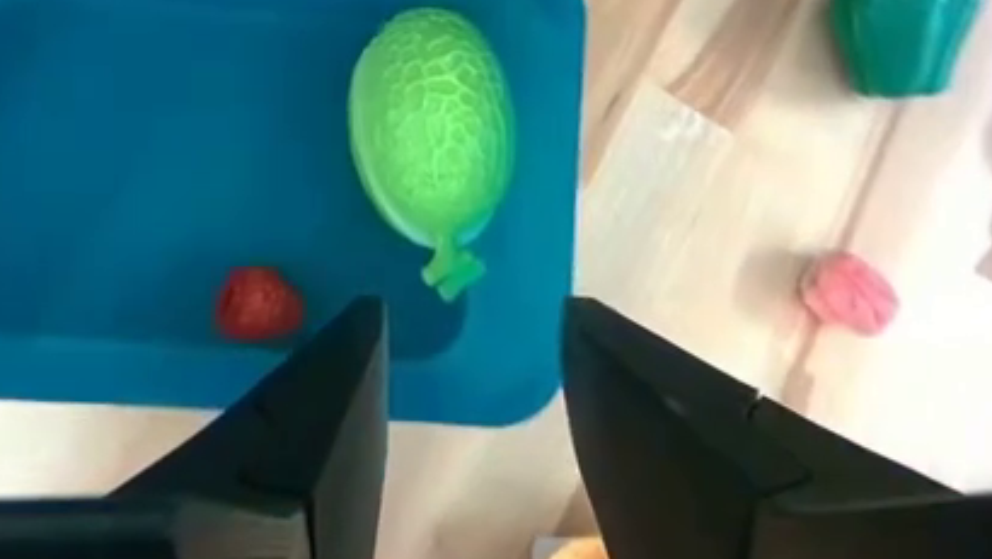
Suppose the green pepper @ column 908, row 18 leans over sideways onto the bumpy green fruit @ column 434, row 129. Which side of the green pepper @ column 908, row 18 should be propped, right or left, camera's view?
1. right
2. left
2.
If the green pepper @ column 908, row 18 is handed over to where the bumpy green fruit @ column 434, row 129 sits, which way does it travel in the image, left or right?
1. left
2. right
1.
